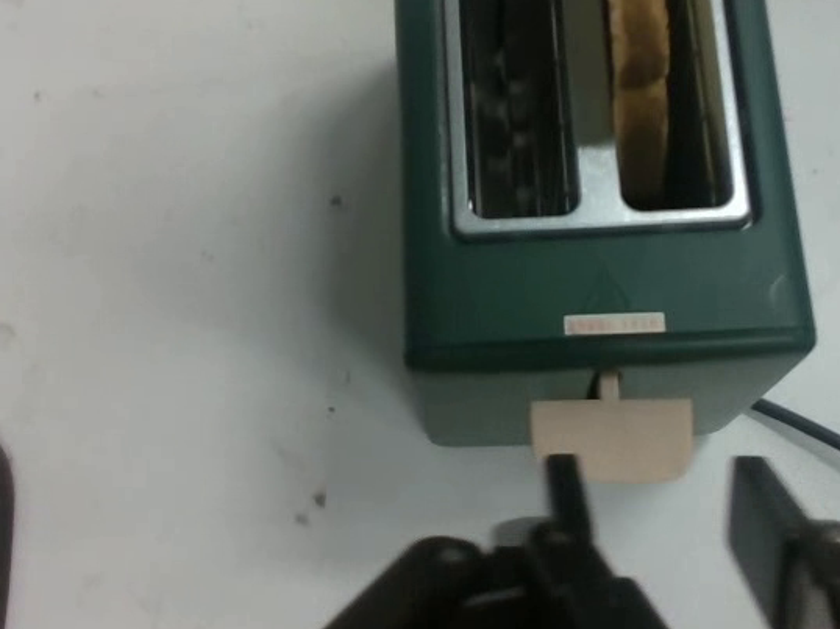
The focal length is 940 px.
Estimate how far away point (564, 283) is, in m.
0.297
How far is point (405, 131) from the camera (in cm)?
31.5
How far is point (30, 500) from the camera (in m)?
0.438
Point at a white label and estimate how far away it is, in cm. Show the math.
Pixel: (605, 325)
Opposite edges: (564, 326), (664, 322)
Size in the image = sqrt((664 - 564)^2 + (326 - 322)^2) = 100 px
Actual size: about 3.1 cm
Distance = focal length * actual size / size in the image = 940 * 3.1 / 100 = 29.1 cm
